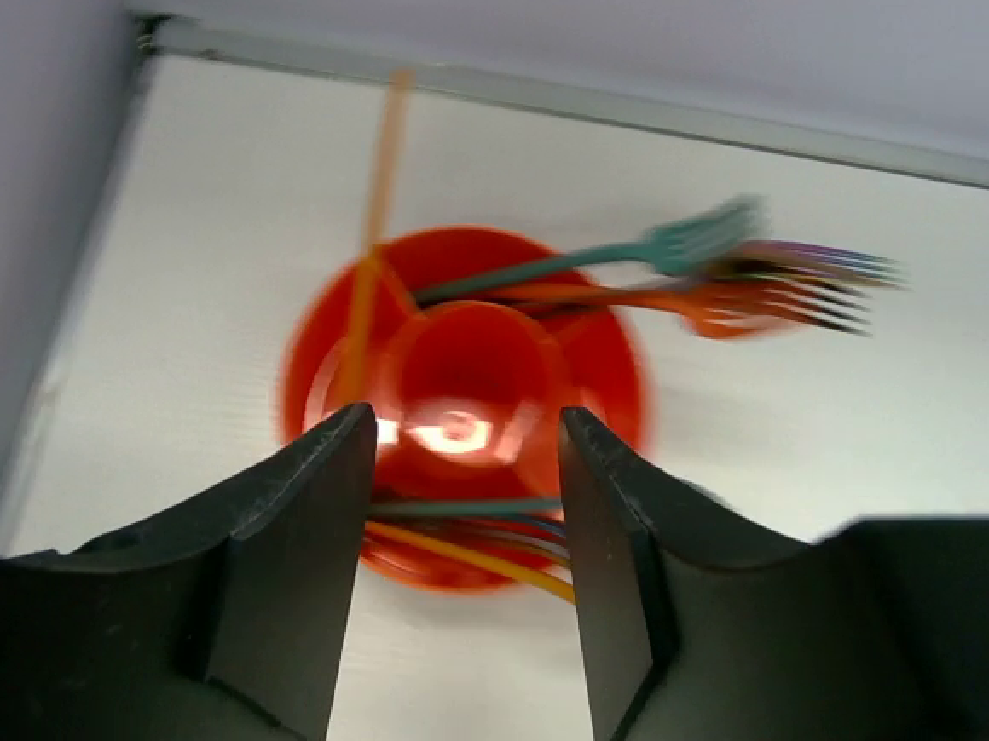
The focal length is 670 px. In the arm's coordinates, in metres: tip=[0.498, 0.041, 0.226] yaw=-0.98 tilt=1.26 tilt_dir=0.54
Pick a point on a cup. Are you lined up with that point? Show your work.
Cup: pixel (498, 363)
Spot straight below the gripper: (437, 491)
Gap right in the image ~ 0.022 m
Gap up in the image ~ 0.048 m
Image right, in the arm's axes = (cos(yaw), sin(yaw)) = (cos(-0.98), sin(-0.98)) = (0.557, -0.830)
Image up, in the arm's axes = (-sin(yaw), cos(yaw)) = (0.830, 0.557)
Move = gap right * image right + gap up * image up = 0.022 * (0.557, -0.830) + 0.048 * (0.830, 0.557) = (0.052, 0.008) m
Target = tip + move = (0.498, 0.041) + (0.052, 0.008) = (0.550, 0.049) m
Length of the move = sqrt(0.052**2 + 0.008**2) = 0.053 m
Lined up (within 0.02 m)? 0.053 >= 0.02, so no
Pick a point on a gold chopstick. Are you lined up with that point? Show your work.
Gold chopstick: pixel (379, 196)
Spot straight below the gripper: (437, 491)
Gap right in the image ~ -0.034 m
Gap up in the image ~ 0.182 m
Image right, in the arm's axes = (cos(yaw), sin(yaw)) = (cos(-0.98), sin(-0.98)) = (0.557, -0.830)
Image up, in the arm's axes = (-sin(yaw), cos(yaw)) = (0.830, 0.557)
Move = gap right * image right + gap up * image up = -0.034 * (0.557, -0.830) + 0.182 * (0.830, 0.557) = (0.132, 0.130) m
Target = tip + move = (0.498, 0.041) + (0.132, 0.130) = (0.630, 0.171) m
Length of the move = sqrt(0.132**2 + 0.130**2) = 0.185 m
Lined up (within 0.02 m)? 0.185 >= 0.02, so no
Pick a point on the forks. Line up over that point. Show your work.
Forks: pixel (703, 273)
Spot straight below the gripper: (437, 491)
Gap right in the image ~ 0.090 m
Gap up in the image ~ 0.072 m
Image right, in the arm's axes = (cos(yaw), sin(yaw)) = (cos(-0.98), sin(-0.98)) = (0.557, -0.830)
Image up, in the arm's axes = (-sin(yaw), cos(yaw)) = (0.830, 0.557)
Move = gap right * image right + gap up * image up = 0.090 * (0.557, -0.830) + 0.072 * (0.830, 0.557) = (0.110, -0.035) m
Target = tip + move = (0.498, 0.041) + (0.110, -0.035) = (0.608, 0.006) m
Length of the move = sqrt(0.110**2 + (-0.035)**2) = 0.115 m
Lined up to begin with (within 0.02 m)? 0.115 >= 0.02, so no
